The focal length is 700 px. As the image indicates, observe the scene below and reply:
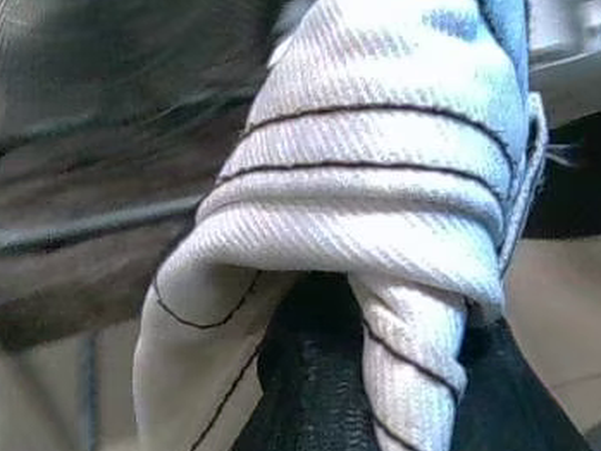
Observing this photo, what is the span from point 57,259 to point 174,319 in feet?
2.481

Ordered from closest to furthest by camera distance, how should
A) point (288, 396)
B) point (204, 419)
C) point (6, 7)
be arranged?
point (288, 396) < point (204, 419) < point (6, 7)

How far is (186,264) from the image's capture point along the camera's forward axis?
83 mm

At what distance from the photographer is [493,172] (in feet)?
0.229

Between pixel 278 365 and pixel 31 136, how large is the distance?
92.9 cm

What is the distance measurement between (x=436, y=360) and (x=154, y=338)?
49 millimetres

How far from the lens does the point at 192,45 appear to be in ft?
2.770

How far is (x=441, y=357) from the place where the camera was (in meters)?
0.062

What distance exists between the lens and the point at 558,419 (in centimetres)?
6.5

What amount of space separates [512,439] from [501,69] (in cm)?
3.9

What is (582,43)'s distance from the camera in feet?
0.998

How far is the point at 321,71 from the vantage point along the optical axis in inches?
2.87

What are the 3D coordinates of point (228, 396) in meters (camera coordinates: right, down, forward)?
(-0.010, 0.025, 0.099)

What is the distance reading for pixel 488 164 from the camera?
2.74 inches

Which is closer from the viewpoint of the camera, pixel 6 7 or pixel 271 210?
pixel 271 210

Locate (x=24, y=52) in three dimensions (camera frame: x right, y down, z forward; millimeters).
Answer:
(-289, -180, 743)

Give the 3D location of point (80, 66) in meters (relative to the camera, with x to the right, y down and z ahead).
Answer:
(-0.248, -0.177, 0.796)

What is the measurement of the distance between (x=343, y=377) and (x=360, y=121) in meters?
0.025

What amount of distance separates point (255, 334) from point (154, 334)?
0.64 inches

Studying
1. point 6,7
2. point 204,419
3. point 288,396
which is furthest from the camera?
point 6,7

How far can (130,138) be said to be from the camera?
36.67 inches

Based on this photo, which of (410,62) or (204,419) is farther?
(204,419)

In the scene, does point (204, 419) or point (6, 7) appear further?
point (6, 7)
